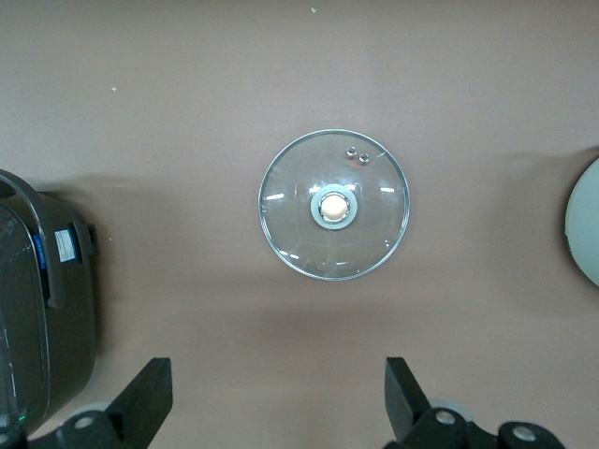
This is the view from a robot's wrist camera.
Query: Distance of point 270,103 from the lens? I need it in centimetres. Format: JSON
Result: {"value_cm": 57}
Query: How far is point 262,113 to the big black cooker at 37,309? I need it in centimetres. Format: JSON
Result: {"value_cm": 41}
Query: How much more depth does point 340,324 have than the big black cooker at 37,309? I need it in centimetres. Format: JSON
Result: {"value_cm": 14}
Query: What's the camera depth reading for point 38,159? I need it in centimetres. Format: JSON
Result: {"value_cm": 60}
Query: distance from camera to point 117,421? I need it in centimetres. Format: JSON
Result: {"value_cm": 11}
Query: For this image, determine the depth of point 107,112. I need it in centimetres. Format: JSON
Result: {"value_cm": 58}
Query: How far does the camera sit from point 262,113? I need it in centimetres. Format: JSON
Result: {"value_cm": 57}
